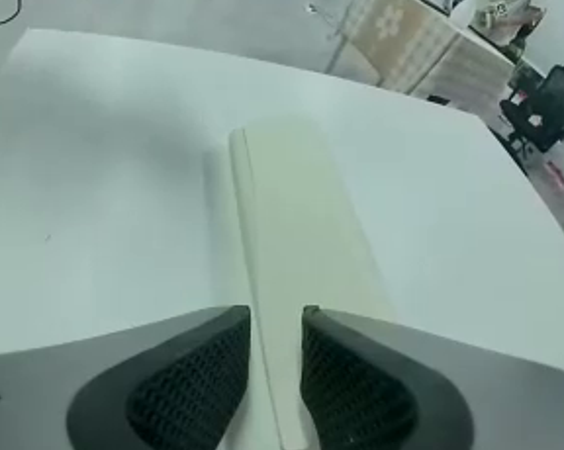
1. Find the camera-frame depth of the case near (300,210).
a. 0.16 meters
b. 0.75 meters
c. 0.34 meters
a
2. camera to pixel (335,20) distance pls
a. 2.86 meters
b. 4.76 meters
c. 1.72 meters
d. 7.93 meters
a
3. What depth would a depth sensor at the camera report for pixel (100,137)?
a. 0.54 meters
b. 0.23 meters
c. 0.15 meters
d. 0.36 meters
c
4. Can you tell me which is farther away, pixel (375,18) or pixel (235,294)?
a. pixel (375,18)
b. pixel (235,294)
a
